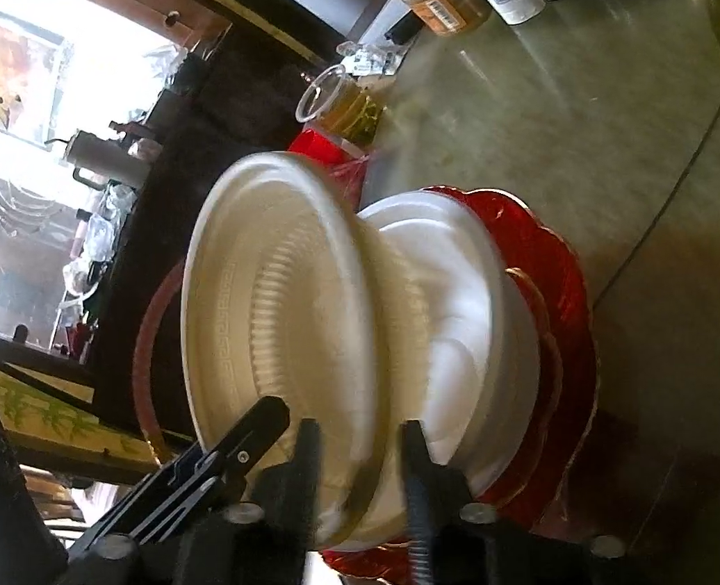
Tell me the distance from the camera to the surface at <663, 273>.
[1] 0.132 m [2] 0.370 m [3] 0.263 m [4] 0.186 m
[4] 0.186 m
The white bowl at <279, 323> from the red plate at <564, 323>, distance?
[1] 0.128 m [2] 0.208 m
[1] 0.128 m
From this vantage point, how far off is the white bowl at <279, 323>?
[1] 0.316 m [2] 0.202 m
[2] 0.202 m
In this image, which is closer: the red plate at <564, 323> or the surface at <260, 240>?
[1] the red plate at <564, 323> [2] the surface at <260, 240>
[1] the red plate at <564, 323>
Which is farther away in this picture, the surface at <42, 423> or the surface at <518, 552>?
[1] the surface at <42, 423> [2] the surface at <518, 552>
[1] the surface at <42, 423>
